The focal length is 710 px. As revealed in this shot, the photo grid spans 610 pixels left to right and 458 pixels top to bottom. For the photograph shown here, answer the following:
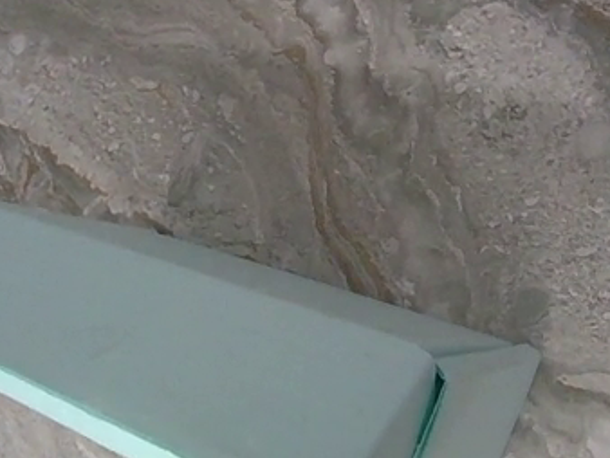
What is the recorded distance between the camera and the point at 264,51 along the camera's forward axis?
275 millimetres

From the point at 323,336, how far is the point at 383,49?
5.90 inches

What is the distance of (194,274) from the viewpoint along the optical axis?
15.0 centimetres

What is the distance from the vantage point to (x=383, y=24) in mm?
254

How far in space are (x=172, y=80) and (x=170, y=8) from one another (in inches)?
1.24

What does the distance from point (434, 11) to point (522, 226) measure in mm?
82

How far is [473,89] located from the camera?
0.773ft

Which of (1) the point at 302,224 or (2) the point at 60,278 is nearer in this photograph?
(2) the point at 60,278

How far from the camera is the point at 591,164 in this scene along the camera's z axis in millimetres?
216

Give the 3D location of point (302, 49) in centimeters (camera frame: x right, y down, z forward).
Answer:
(-0.1, -6.7, 26.8)

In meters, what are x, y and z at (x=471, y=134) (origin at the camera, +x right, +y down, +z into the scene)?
(0.055, -0.031, 0.234)

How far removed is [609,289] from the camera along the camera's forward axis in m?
0.208

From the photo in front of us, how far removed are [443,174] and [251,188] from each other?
74 mm

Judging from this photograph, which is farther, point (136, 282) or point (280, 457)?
point (136, 282)

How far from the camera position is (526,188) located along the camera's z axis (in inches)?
8.80

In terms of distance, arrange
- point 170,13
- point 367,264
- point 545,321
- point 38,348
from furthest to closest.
point 170,13 > point 367,264 > point 545,321 > point 38,348

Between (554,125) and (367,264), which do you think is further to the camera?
(367,264)

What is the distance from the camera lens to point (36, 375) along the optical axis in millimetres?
131

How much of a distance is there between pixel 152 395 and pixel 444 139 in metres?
0.150

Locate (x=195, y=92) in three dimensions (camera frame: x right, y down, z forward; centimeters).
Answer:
(-4.4, -5.5, 28.8)

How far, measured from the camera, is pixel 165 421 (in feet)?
0.380

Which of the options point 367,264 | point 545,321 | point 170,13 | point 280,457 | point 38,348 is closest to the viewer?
point 280,457

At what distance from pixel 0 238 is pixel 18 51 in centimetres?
19.8
